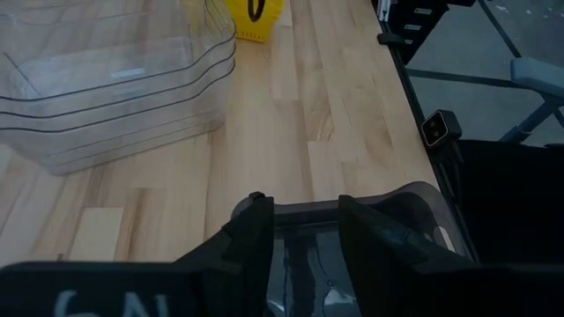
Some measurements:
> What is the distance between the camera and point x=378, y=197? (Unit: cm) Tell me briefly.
Its depth is about 29.8 centimeters.
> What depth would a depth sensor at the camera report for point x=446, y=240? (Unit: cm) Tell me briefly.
About 25.9 centimeters.
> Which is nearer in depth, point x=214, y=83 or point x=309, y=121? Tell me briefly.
The nearer one is point x=214, y=83.
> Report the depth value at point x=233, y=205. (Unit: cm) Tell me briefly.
Around 34.9 centimeters.
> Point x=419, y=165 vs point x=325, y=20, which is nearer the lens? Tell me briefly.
Going with point x=419, y=165.
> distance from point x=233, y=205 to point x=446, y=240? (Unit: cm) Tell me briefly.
Just about 23.0 centimeters.
